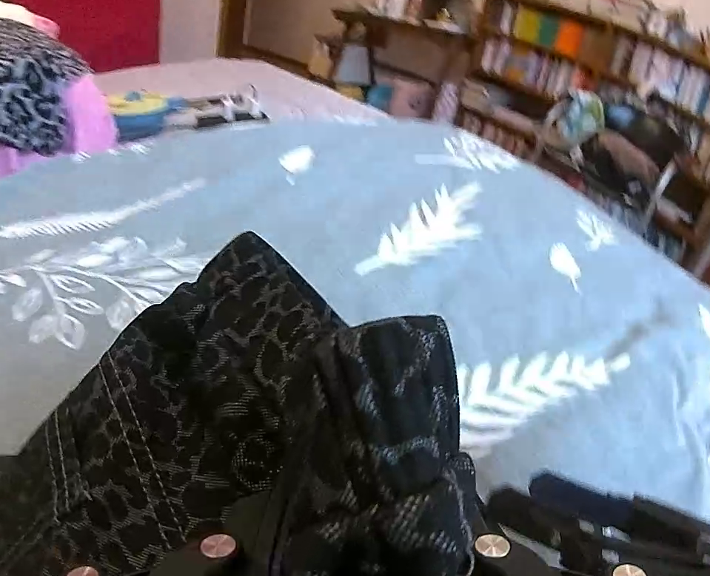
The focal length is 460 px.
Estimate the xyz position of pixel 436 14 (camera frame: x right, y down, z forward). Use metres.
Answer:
(0.554, -1.929, 2.736)

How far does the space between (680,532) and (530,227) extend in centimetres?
54.2

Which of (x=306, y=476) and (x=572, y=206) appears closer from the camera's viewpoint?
(x=306, y=476)

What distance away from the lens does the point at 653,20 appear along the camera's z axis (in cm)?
149.3

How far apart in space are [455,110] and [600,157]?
1389 mm

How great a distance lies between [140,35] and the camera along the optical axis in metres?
2.697

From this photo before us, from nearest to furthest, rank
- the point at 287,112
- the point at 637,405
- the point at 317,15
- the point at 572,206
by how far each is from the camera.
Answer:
the point at 637,405 → the point at 572,206 → the point at 287,112 → the point at 317,15

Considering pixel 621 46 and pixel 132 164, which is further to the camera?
pixel 621 46

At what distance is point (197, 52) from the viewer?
335.5cm

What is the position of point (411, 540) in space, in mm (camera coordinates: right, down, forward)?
(10, 45, 72)

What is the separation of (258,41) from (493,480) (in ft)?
19.880

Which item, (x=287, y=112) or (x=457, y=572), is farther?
(x=287, y=112)

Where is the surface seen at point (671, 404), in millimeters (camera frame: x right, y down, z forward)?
(320, 108, 367)

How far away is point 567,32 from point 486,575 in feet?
8.590

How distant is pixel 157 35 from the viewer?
2.790m

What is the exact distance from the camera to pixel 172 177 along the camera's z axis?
1.950 feet

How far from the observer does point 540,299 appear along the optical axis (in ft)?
1.644

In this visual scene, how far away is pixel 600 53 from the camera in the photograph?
6.048ft

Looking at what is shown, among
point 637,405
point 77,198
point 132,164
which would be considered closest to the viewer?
point 637,405

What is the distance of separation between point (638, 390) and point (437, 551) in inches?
16.19

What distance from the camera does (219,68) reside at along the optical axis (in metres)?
2.247

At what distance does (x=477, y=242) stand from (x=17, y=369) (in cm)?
54.4

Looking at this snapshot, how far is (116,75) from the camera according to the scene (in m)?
2.103
